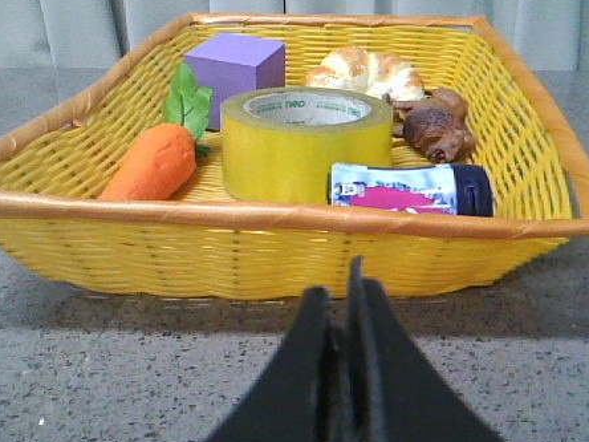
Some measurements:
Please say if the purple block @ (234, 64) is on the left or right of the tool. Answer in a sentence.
In the photo, the purple block @ (234, 64) is found to the left of the gripper.
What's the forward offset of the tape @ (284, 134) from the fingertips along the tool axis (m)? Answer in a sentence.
For the fingertips to be even with the tape @ (284, 134), the arm must advance 0.252 meters.
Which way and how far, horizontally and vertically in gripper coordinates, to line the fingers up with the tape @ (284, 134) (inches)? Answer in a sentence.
The alignment correction needed for the tape @ (284, 134) in the gripper's own frame is 1.2 inches to the left and 1.9 inches down.
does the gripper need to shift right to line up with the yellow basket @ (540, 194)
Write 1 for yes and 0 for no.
1
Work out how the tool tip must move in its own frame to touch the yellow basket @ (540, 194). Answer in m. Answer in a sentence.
In the gripper frame, the offset from the fingertips to the yellow basket @ (540, 194) is 0.096 meters to the right, 0.057 meters down and 0.192 meters forward.
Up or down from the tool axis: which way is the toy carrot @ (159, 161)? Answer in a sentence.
In the gripper's frame, the vertical direction toward the toy carrot @ (159, 161) is down.
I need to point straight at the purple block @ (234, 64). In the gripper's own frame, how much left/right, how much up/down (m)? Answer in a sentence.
The in-plane displacement from the gripper axis to the purple block @ (234, 64) amounts to 0.078 meters to the left and 0.035 meters down.
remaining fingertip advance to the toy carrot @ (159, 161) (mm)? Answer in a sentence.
The toy carrot @ (159, 161) lies ahead of the gripper tips, along the gripper axis, by 263 millimeters.
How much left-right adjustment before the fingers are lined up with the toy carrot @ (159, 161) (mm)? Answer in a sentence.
The left/right gap between the gripper fingers and the toy carrot @ (159, 161) measures 107 millimeters to the left.
